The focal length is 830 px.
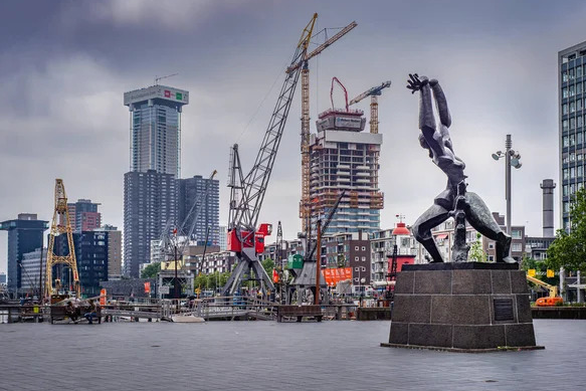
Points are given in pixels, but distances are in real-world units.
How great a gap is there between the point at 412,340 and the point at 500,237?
15.8ft

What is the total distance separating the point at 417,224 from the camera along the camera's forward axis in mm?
26700

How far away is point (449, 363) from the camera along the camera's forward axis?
19.5 m

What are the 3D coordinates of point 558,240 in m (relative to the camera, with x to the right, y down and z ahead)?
(23.18, 3.95, 72.11)

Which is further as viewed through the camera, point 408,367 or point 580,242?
point 580,242

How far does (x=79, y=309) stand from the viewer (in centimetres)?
4625

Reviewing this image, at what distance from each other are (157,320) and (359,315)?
16122mm

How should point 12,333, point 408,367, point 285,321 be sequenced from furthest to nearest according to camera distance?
point 285,321, point 12,333, point 408,367

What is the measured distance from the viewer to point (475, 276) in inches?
915

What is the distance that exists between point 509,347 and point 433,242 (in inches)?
183

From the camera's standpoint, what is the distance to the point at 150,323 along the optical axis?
4853cm

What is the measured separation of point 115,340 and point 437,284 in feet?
40.3

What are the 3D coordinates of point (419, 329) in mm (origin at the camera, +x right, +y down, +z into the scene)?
(3708, 3914, 24167)

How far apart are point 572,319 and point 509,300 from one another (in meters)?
30.6

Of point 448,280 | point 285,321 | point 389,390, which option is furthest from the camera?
point 285,321

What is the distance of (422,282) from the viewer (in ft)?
79.9

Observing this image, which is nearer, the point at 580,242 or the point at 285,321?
the point at 285,321

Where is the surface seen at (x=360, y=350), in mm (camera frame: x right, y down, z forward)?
(1961, 4508, 24043)

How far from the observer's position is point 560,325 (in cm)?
4183

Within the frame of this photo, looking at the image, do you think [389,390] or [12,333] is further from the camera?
[12,333]

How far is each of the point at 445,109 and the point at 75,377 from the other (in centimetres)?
1496

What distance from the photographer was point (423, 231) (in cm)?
2684

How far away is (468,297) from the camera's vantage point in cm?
2314
